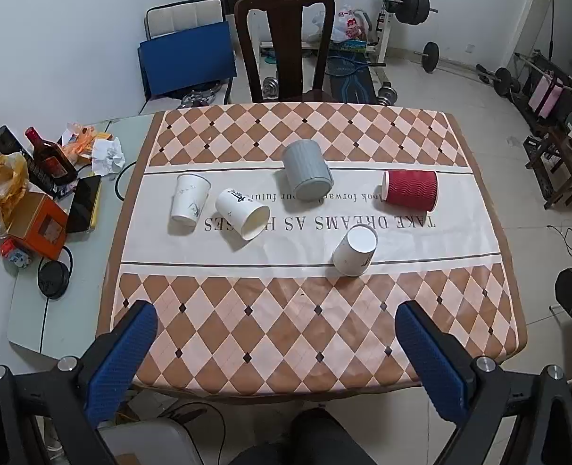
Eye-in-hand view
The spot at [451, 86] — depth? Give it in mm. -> It's 2084 mm away.
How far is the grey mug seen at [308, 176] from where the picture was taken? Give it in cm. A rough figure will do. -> Approximately 53 cm.
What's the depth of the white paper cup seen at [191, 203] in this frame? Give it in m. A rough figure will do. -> It's 0.52 m away.
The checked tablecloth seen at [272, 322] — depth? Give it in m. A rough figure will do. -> The checked tablecloth seen at [272, 322] sits about 0.48 m away.
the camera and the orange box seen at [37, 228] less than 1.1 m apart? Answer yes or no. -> Yes
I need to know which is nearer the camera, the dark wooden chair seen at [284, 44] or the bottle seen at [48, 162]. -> The closer one is the bottle.
